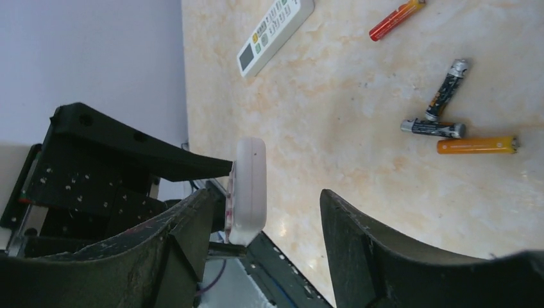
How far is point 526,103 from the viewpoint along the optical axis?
0.156 metres

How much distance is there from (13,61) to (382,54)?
2.267ft

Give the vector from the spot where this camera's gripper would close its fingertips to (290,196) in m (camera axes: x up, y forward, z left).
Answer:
(-0.034, 0.225, -0.029)

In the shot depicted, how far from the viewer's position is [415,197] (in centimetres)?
22.3

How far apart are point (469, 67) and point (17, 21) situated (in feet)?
2.420

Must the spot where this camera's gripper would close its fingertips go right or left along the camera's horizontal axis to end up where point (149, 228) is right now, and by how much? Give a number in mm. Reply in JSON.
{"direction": "left", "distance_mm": 36}

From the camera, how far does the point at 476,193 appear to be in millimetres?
185

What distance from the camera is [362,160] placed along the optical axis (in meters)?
0.263

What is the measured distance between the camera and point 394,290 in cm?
6.1

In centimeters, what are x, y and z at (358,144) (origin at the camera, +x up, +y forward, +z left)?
(1.1, 26.3, -8.2)

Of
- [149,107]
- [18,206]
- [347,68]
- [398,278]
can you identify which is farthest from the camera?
[149,107]

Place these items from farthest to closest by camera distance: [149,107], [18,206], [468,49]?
[149,107] > [468,49] > [18,206]

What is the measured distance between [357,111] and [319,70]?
0.213ft

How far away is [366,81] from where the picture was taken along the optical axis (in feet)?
0.799

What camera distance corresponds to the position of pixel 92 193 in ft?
0.566

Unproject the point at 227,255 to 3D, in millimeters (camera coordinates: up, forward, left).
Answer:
(-68, 189, 30)

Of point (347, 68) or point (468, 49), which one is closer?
point (468, 49)

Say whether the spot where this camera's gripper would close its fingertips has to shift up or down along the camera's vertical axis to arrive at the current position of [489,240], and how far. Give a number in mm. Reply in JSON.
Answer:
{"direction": "down", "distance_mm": 36}

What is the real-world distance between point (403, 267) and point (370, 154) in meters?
0.207

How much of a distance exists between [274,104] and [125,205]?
233 mm

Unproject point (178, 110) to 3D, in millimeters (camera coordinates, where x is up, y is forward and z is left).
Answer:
(124, 758, 258)

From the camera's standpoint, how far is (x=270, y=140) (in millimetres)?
395

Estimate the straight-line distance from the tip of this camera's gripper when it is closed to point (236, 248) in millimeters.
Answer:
58

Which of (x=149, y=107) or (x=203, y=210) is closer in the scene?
(x=203, y=210)

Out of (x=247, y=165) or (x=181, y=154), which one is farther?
(x=181, y=154)

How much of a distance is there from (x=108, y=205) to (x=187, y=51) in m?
0.533

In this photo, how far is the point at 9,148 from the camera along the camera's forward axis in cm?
14.9
